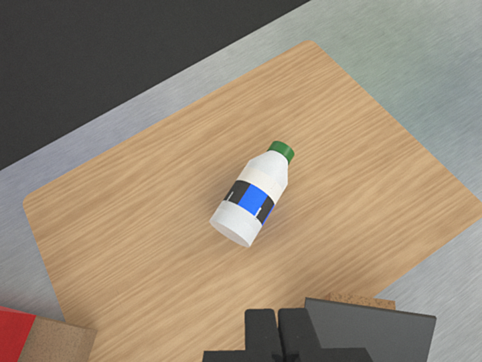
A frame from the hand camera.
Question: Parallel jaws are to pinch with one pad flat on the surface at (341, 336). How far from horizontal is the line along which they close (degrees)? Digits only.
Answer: 52

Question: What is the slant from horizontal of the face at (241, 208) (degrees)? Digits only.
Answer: 6

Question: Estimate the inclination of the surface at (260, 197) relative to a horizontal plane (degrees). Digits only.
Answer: 31

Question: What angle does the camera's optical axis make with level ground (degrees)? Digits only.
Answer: 65

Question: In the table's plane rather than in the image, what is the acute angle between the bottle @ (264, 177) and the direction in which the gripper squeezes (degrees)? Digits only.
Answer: 57

